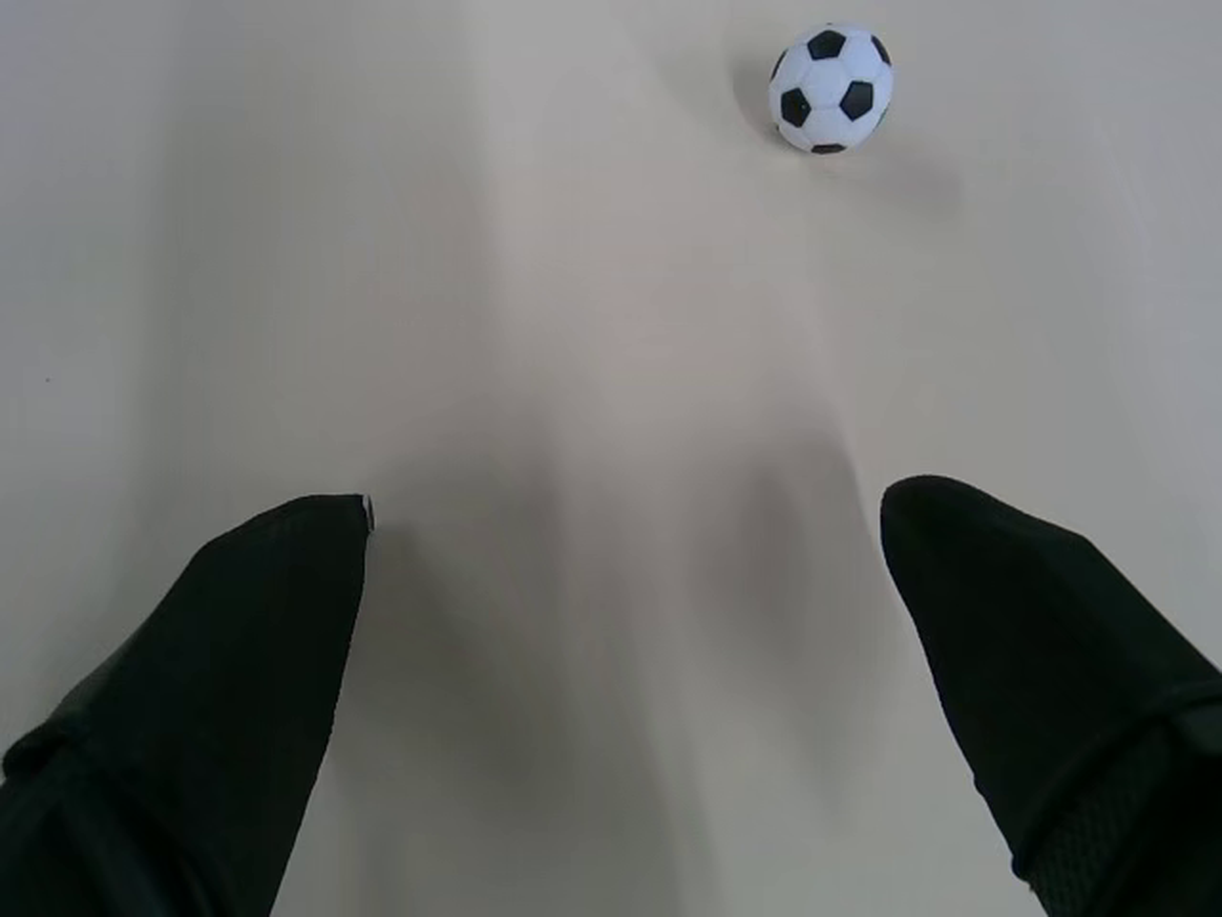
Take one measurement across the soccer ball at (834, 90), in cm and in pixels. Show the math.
Real span ≈ 2.0 cm
Edges: (770, 81), (889, 98)
Apparent span = √((889 − 770)² + (98 − 81)²) = 120 px
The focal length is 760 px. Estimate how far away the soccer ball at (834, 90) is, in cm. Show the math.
Distance from the camera = focal length × real span ÷ apparent span = 760 × 2.0 ÷ 120 = 12.7 cm
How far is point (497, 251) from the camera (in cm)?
11.8
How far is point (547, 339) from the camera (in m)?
0.115
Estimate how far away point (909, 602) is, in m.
0.092
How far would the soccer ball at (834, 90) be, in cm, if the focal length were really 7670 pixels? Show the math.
Distance from the camera = focal length × real span ÷ apparent span = 7670 × 2.0 ÷ 120 = 127.8 cm
